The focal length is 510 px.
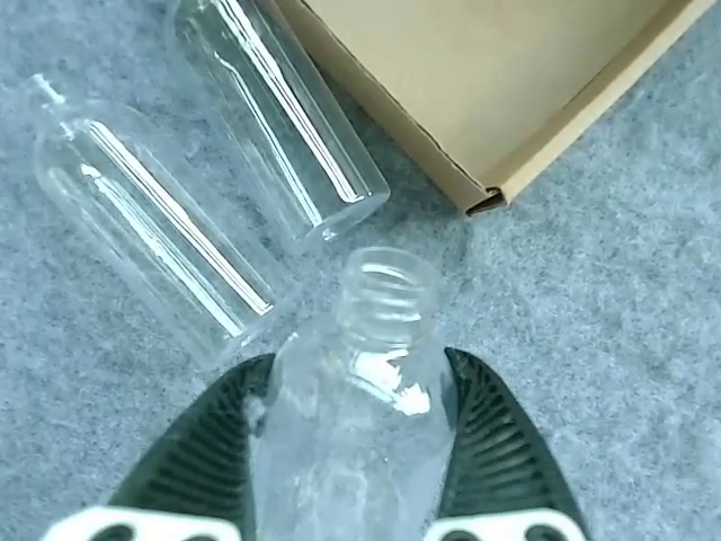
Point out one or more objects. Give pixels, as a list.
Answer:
- uncapped bottle (377, 306)

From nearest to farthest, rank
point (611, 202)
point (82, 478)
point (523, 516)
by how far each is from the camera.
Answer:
point (523, 516) → point (82, 478) → point (611, 202)

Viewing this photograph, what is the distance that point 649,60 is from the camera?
6.42 inches

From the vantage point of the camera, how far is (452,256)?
0.199m

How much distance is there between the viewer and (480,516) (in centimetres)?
7.8

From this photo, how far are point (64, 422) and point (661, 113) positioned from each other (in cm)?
26.1

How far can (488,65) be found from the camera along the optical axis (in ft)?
0.663

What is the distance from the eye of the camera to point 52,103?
0.621ft

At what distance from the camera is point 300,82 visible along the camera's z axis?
0.557 ft

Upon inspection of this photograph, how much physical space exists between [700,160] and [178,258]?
0.698ft

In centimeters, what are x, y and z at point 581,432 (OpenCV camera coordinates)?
(8.2, 6.3, 20.1)

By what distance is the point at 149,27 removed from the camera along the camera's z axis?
193 millimetres

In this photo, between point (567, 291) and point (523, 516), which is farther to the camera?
point (567, 291)

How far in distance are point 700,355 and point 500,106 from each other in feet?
0.422

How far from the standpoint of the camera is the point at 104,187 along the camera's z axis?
189mm

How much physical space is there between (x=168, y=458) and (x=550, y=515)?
0.200 ft

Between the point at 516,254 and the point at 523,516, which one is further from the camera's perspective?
the point at 516,254

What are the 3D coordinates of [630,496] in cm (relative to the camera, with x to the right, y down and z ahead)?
(10.1, 8.9, 20.1)
